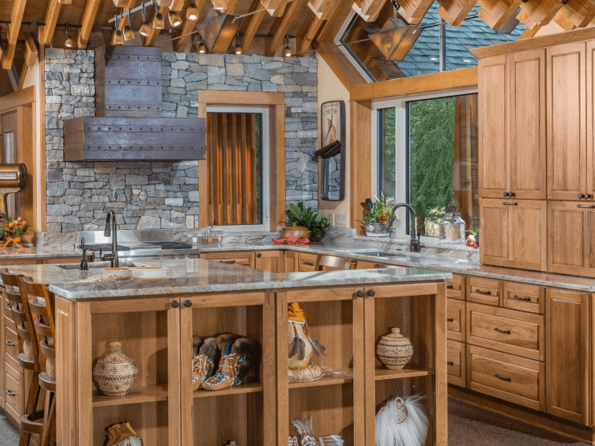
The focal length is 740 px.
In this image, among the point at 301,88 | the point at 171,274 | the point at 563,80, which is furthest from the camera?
the point at 301,88

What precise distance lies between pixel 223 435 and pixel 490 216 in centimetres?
276

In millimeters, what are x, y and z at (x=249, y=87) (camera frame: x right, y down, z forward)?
(-509, -1452, 7943)

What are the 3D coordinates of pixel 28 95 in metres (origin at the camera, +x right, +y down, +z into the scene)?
(-2.74, -1.30, 7.54)

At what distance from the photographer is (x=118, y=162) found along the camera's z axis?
24.5 ft

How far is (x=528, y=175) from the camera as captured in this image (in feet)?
16.7

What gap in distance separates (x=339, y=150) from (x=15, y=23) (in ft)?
11.0

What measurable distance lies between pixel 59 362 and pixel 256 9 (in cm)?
507

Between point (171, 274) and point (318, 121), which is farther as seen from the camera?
point (318, 121)

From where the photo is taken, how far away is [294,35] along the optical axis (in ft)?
26.2

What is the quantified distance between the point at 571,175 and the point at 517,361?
1.27m

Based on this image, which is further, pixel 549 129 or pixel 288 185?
pixel 288 185

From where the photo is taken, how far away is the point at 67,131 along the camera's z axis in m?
7.10

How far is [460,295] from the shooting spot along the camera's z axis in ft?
17.5

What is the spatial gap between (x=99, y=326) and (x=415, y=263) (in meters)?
3.09

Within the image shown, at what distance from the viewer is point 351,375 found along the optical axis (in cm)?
368

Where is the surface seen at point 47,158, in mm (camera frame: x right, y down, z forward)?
(-2421, -623, 7168)

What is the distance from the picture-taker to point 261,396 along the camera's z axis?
3.53 meters

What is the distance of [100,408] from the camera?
11.0 feet

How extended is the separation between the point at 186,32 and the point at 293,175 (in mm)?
1899

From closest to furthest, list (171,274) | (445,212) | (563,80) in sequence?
(171,274)
(563,80)
(445,212)

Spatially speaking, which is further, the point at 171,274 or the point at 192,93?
the point at 192,93

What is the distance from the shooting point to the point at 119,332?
3.40 meters
